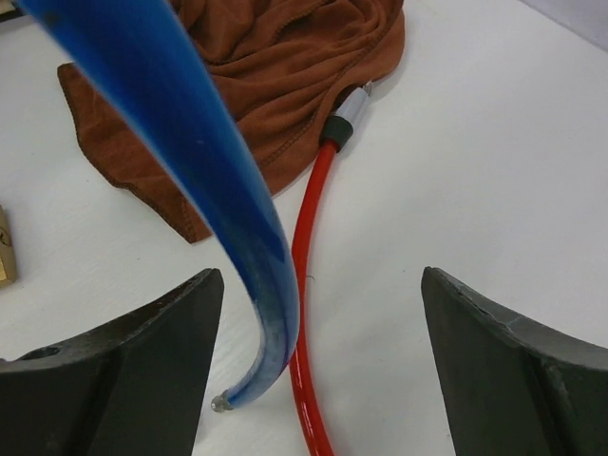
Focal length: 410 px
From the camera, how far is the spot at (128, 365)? 79 mm
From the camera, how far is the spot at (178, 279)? 286 mm
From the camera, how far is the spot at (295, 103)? 337 mm
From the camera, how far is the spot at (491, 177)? 327 mm
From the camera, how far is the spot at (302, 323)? 269 mm
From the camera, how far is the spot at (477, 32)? 413 mm
